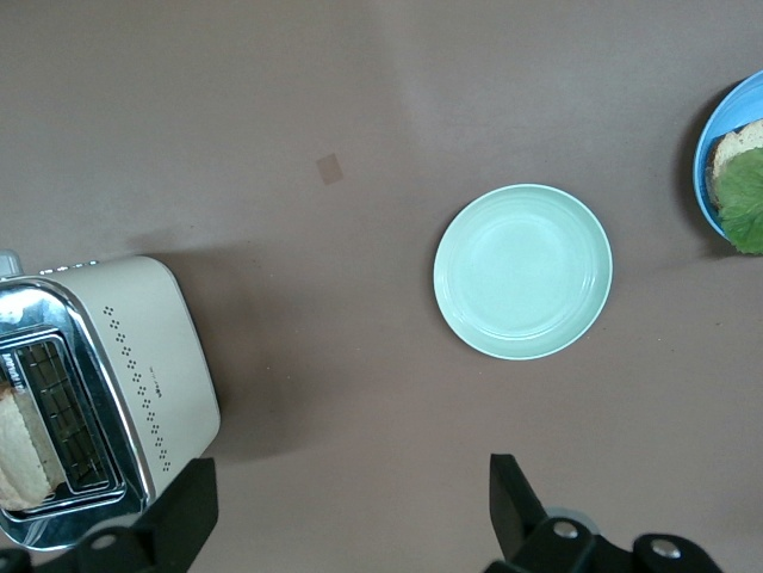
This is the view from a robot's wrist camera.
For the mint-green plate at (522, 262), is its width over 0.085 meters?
Yes
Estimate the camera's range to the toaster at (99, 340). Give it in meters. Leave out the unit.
0.391
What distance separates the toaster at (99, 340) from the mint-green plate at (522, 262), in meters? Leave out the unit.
0.431
